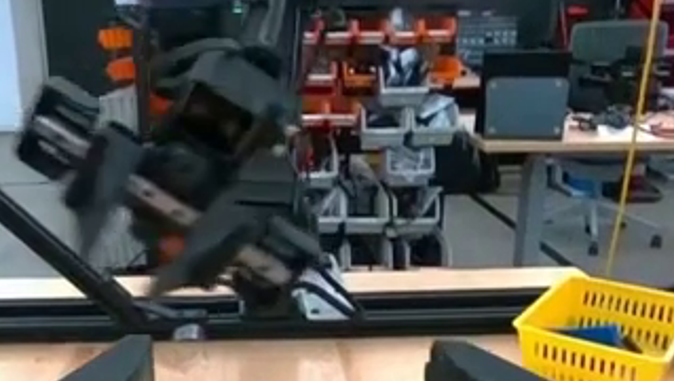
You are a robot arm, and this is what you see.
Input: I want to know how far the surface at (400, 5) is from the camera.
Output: 2.2 meters
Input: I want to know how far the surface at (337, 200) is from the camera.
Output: 2.4 meters
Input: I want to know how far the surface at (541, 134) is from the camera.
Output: 2.3 meters
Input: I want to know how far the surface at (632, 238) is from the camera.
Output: 3.7 meters
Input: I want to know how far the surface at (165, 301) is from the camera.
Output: 0.7 meters
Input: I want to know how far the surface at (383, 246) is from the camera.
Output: 2.4 meters
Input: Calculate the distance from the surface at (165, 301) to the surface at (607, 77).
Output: 2.5 meters
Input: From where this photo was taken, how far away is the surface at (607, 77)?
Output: 2.9 meters
